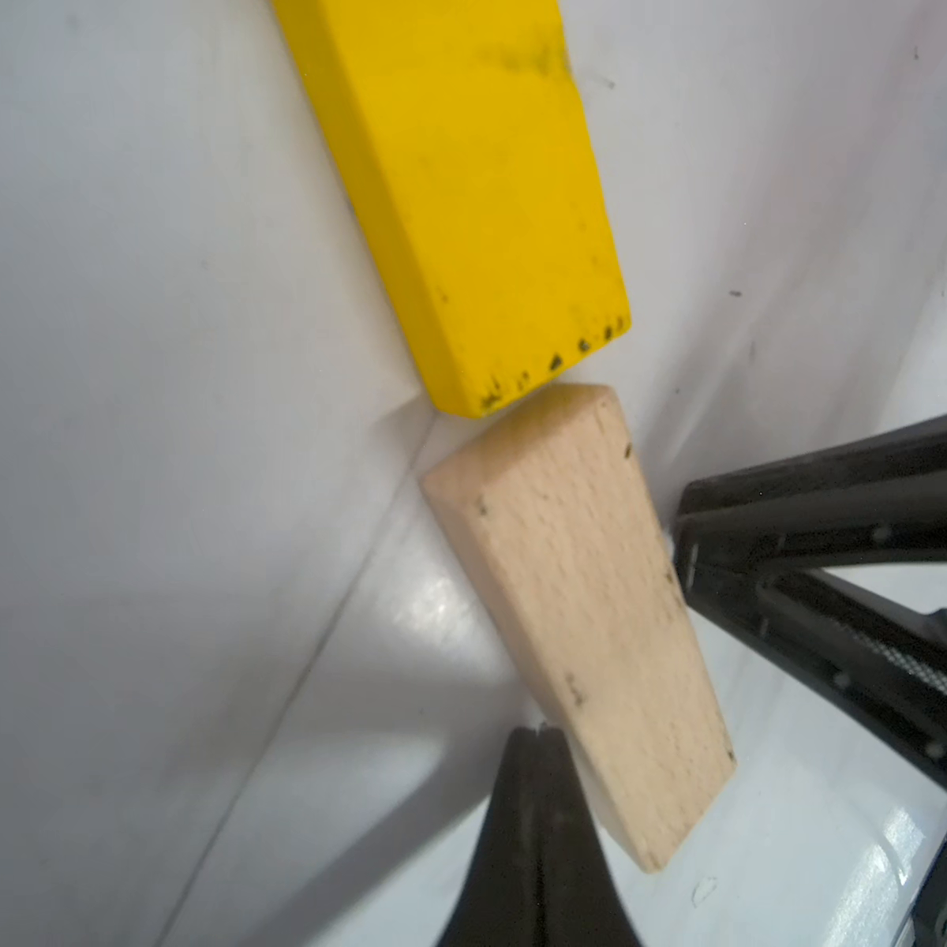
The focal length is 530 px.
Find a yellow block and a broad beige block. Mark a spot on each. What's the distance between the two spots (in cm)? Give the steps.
Yellow block: pixel (441, 87), depth ≈ 5.6 cm
Broad beige block: pixel (540, 495), depth ≈ 7.4 cm
Offset in the image plane ≈ 4.3 cm
Depth offset = 7.4 − 5.6 = 1.8 cm
Straight-line distance = √(offset in the image plane² + depth offset²) = √(4.3² + 1.8²) = 4.7 cm
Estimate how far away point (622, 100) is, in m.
0.084
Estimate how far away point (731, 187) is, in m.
0.102
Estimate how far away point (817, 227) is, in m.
0.121
